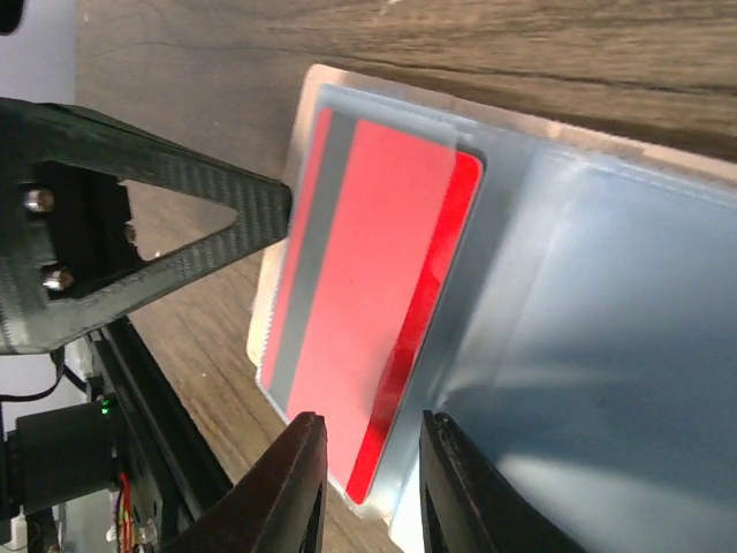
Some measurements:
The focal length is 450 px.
which nearer the point at [73, 510] vs the point at [278, 302] - The point at [278, 302]
more distant: the point at [190, 440] or the point at [555, 451] - The point at [190, 440]
distant one of the point at [442, 524], the point at [62, 494] - The point at [62, 494]
distance from camera to the point at [663, 360] - 6.6 cm
